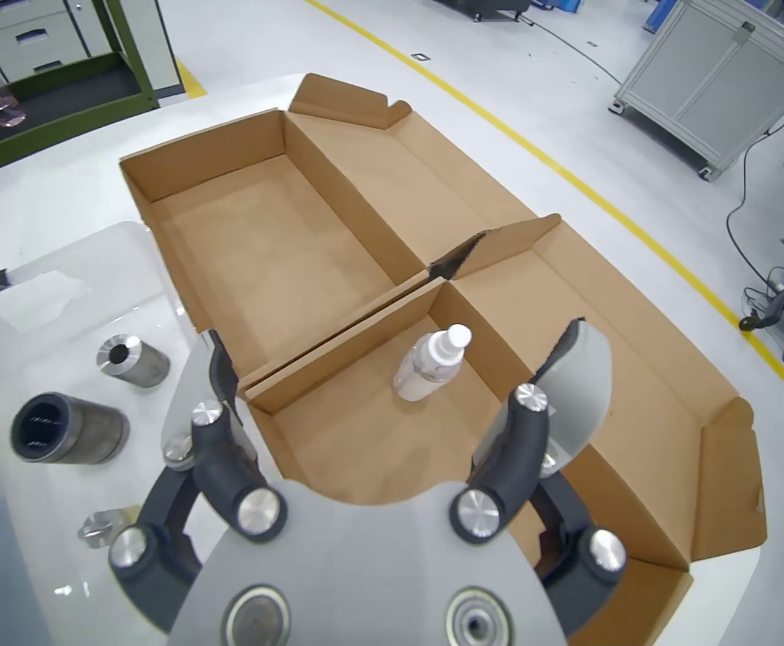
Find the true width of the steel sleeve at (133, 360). Approx. 38 millimeters.
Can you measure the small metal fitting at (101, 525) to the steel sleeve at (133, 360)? Approx. 126 millimeters.
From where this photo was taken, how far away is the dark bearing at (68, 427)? Approx. 201 millimeters.
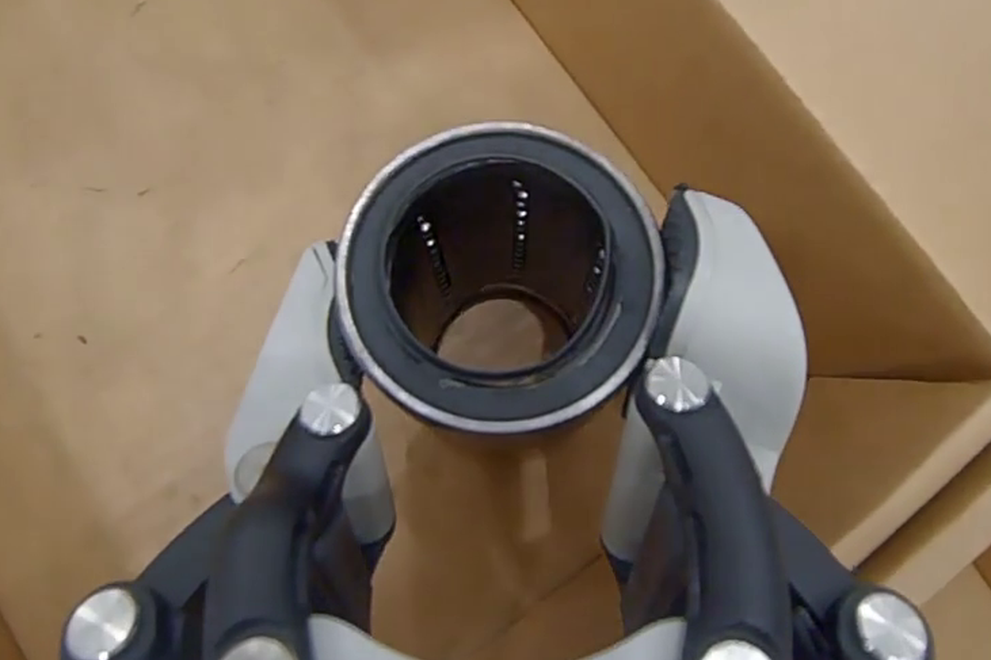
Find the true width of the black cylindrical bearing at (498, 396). Approx. 52 millimeters.
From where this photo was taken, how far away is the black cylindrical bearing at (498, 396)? Approx. 98 millimeters.
